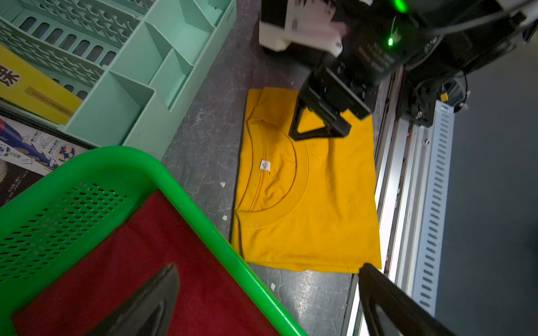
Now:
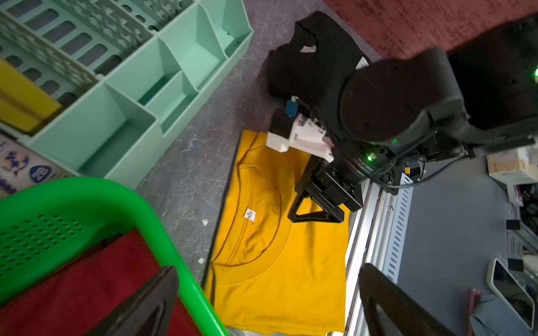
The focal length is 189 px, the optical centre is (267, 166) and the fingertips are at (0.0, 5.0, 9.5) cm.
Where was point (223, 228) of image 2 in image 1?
[242, 180]
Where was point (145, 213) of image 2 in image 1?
[161, 172]
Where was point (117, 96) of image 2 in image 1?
[123, 82]
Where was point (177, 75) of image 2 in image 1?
[169, 53]
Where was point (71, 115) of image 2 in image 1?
[89, 102]
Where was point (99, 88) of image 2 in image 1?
[105, 76]
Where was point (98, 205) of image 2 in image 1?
[123, 171]
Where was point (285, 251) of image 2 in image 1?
[305, 196]
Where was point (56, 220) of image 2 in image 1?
[97, 189]
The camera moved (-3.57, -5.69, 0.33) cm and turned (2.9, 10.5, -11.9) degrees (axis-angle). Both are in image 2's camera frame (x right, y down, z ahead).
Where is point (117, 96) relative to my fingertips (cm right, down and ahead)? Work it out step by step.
In image 1: (123, 82)
Lens distortion: small
Without the rotation = (123, 82) rotated by (-2.9, -10.5, 11.9) degrees = (89, 45)
Parallax in y = 45 - 96 = -51 px
Pixels from centre = 45 - 166 = -121 px
Depth = (focal length · move down - pixels from centre · move ahead) / parallax = (189 · (-5.69) - (-121) · 0.33) / (-51) = (-1075.41 - (-39.93)) / (-51) = -1035.48 / (-51) = 20.3 cm
Right of the camera ≈ -16.1 cm
Down from the camera ≈ -7.1 cm
Offset = (right, down, depth) - fingertips = (-16.1, -7.1, 20.3) - (0.0, 5.0, 9.5) = (-16.1, -12.1, 10.8) cm
Is that point where the fingertips would close? no
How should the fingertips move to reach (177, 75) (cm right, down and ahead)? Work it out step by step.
In image 1: (169, 53)
Lens distortion: small
Without the rotation = (169, 53) rotated by (-2.9, -10.5, 11.9) degrees = (152, 32)
Parallax in y = 32 - 75 = -43 px
Pixels from centre = 32 - 166 = -134 px
Depth = (focal length · move down - pixels from centre · move ahead) / parallax = (189 · (-5.69) - (-134) · 0.33) / (-43) = (-1075.41 - (-44.22)) / (-43) = -1031.19 / (-43) = 24.0 cm
Right of the camera ≈ -11.5 cm
Down from the camera ≈ -10.9 cm
Offset = (right, down, depth) - fingertips = (-11.5, -10.9, 24.0) - (0.0, 5.0, 9.5) = (-11.5, -15.9, 14.5) cm
Is that point where the fingertips would close? no
